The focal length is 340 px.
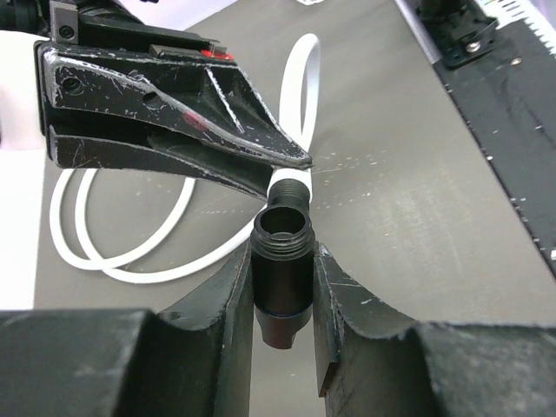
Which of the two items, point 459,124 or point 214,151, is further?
point 459,124

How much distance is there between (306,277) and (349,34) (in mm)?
483

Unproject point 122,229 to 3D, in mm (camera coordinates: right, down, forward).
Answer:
(-254, 33, 535)

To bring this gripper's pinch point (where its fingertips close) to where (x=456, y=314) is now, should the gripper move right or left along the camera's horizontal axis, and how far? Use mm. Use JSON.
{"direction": "right", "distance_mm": 176}

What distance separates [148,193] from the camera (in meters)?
0.541

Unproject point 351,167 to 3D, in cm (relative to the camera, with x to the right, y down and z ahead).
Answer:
(8.8, -5.4, 43.5)

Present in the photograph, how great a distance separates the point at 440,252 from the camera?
366 millimetres

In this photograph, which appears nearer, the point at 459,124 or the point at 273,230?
the point at 273,230

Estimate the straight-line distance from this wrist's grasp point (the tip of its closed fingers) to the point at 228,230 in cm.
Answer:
32.6

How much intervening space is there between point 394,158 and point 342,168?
0.213 ft

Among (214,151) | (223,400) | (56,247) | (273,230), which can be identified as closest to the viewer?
(223,400)

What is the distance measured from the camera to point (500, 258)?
34.4 cm

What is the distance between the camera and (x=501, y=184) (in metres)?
0.367

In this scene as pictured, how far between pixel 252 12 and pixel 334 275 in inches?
24.54

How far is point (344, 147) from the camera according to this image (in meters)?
0.448

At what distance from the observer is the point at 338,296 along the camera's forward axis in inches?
3.49

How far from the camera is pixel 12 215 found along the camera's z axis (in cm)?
60.0

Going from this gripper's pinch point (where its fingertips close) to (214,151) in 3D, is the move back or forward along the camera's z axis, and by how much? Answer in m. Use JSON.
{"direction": "forward", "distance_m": 0.029}

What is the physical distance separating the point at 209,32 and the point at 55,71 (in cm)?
55.7

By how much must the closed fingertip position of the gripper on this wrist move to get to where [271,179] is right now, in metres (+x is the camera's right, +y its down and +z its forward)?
(-0.006, -0.034, 0.018)

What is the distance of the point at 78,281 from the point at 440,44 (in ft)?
2.061

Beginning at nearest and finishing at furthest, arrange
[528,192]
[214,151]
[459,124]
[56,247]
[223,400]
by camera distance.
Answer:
[223,400]
[214,151]
[528,192]
[459,124]
[56,247]

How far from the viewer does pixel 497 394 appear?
30mm

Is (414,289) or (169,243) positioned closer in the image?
(414,289)

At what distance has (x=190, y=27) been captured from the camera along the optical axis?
2.128ft

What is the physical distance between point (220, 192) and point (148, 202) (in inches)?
5.12

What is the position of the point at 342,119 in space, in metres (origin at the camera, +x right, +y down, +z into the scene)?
(0.082, -0.122, 0.463)
